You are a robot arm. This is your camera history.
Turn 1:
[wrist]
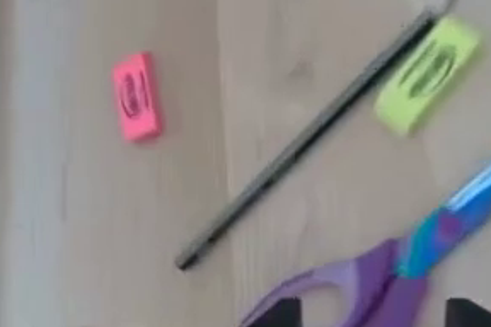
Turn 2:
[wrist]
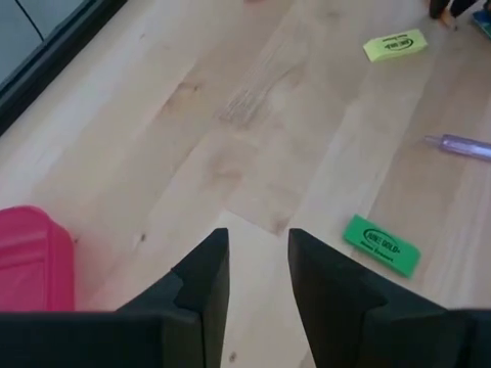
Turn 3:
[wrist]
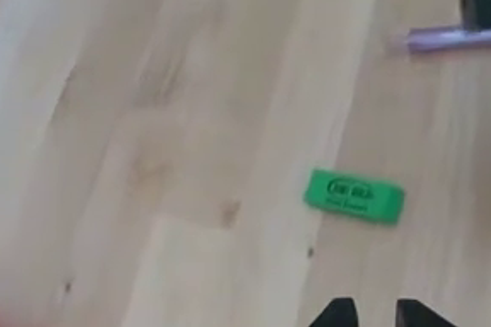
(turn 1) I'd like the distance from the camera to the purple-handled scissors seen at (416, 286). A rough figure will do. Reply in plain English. It's roughly 213 millimetres from the lens.
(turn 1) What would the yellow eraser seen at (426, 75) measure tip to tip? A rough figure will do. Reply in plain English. That's around 52 millimetres.
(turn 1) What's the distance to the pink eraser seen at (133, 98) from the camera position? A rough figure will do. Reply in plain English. The depth is 275 millimetres.
